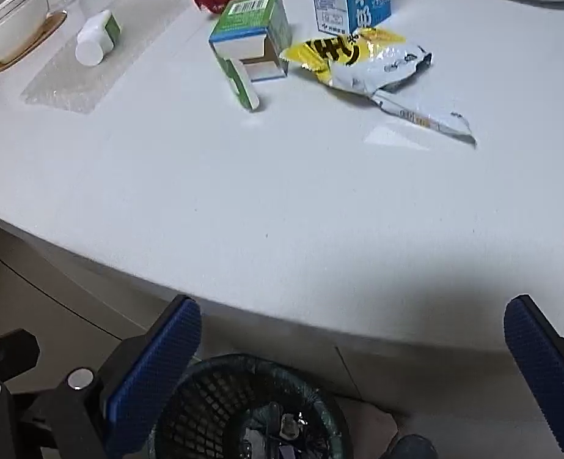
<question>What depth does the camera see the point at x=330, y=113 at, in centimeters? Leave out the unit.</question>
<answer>25</answer>
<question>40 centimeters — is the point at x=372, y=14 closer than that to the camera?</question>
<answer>Yes.</answer>
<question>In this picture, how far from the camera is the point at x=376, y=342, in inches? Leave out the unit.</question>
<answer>7</answer>
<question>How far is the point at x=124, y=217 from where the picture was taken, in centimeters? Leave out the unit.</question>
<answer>24</answer>
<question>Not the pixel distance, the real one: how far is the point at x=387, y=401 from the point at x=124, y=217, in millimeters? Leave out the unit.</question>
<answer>550</answer>
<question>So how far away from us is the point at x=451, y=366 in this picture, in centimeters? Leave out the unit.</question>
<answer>16</answer>
